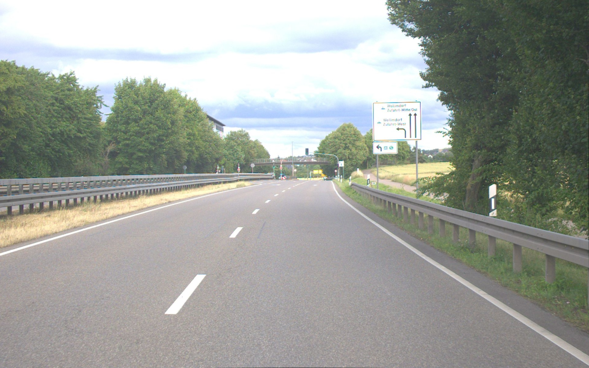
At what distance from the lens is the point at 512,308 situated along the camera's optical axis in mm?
11506

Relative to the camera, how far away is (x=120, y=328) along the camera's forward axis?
32.4 ft

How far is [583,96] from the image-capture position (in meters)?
19.4

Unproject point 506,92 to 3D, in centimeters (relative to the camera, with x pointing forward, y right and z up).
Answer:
(3124, 637, 261)

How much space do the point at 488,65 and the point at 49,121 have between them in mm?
47984

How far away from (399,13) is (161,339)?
2301cm

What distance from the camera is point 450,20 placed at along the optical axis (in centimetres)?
3314

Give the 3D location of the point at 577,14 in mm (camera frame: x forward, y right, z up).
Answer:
(18098, 4911, 2837)

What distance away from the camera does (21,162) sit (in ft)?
243

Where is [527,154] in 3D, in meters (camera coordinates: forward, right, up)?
(28.55, 6.38, 0.70)

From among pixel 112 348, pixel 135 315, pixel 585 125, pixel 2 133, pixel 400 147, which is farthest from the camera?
pixel 2 133

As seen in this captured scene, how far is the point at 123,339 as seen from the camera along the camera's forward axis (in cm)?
926

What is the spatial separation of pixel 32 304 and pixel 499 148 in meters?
23.9

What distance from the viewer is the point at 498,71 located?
3213 centimetres

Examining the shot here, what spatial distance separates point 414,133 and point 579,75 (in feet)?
108

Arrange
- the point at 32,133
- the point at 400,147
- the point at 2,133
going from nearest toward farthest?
1. the point at 400,147
2. the point at 2,133
3. the point at 32,133

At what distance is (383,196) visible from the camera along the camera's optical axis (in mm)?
45921

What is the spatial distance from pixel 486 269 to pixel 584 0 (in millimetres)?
5514

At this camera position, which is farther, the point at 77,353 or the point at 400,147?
the point at 400,147

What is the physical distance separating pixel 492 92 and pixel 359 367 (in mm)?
25955

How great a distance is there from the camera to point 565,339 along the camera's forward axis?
9.43 m

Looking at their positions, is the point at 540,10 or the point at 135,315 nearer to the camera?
the point at 135,315
